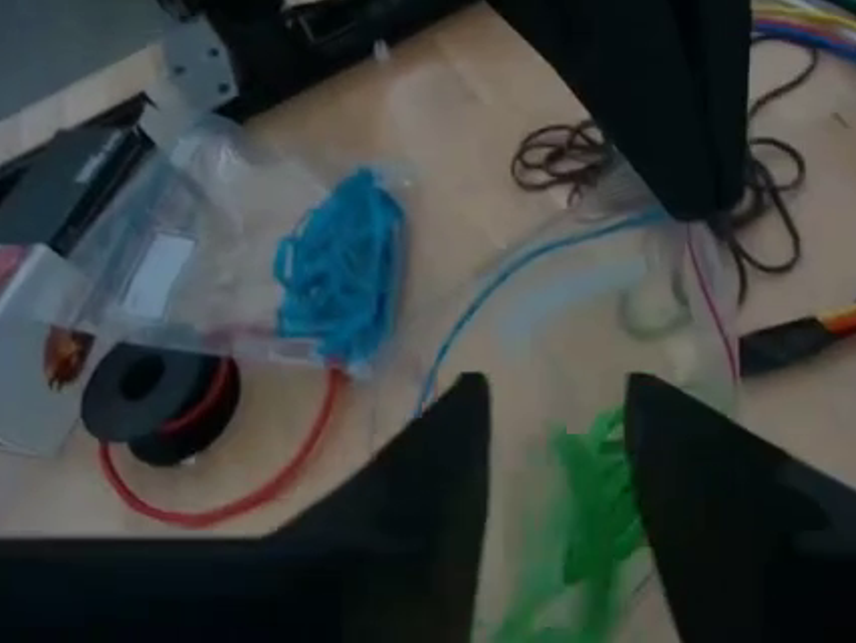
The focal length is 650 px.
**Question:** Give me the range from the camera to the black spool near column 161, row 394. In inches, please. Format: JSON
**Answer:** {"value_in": 12.3}

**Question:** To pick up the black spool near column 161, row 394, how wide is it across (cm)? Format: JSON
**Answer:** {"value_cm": 7.2}

